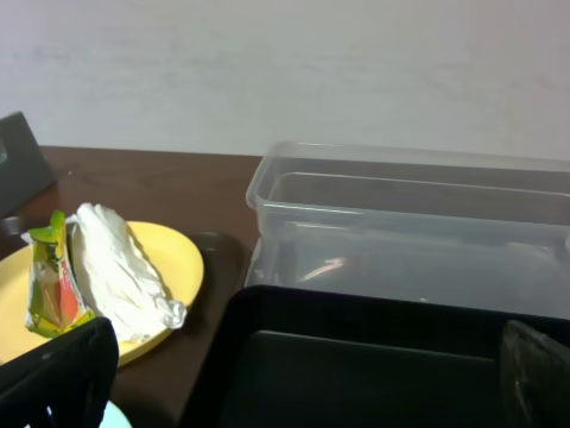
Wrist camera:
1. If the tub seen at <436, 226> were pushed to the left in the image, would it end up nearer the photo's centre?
yes
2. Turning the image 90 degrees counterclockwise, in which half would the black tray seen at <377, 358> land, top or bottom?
top
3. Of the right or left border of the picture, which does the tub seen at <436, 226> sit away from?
left
